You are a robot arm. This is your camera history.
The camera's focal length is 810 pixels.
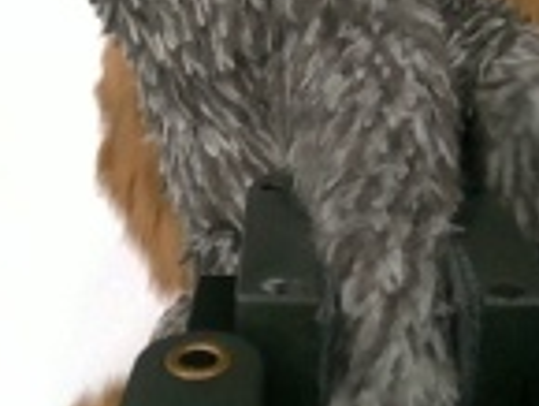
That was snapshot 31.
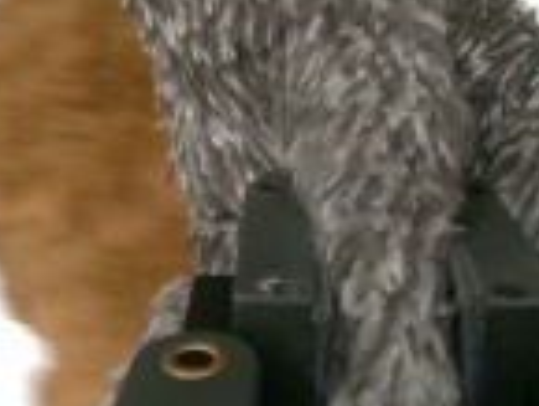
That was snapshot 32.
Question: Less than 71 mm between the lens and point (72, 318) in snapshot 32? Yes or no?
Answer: no

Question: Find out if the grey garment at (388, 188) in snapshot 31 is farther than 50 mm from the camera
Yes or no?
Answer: yes

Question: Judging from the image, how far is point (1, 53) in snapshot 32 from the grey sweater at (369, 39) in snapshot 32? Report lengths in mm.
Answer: It comes to 112 mm.

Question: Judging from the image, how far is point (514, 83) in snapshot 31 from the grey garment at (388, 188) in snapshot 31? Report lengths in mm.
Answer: About 41 mm.

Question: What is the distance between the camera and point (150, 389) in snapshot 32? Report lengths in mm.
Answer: I'd estimate 69 mm.

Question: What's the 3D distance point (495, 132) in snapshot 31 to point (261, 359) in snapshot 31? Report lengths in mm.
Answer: Somewhere around 58 mm.

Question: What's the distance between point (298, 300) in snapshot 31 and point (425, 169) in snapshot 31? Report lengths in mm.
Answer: Roughly 23 mm in a straight line.

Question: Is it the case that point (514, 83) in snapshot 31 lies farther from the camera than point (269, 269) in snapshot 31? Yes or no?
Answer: yes

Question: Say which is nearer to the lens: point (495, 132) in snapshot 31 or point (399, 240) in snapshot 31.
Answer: Point (399, 240) in snapshot 31 sits closer.

